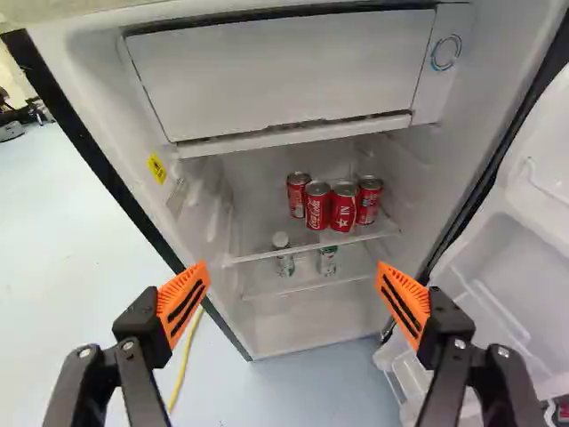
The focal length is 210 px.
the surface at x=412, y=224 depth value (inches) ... 16.9
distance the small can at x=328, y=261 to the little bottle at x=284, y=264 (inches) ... 4.6
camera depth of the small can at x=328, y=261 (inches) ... 21.8
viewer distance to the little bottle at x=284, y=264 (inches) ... 22.6
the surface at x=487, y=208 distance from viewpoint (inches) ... 8.7
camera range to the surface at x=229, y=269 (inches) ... 19.4
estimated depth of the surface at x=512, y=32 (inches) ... 7.9
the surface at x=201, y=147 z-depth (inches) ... 11.5
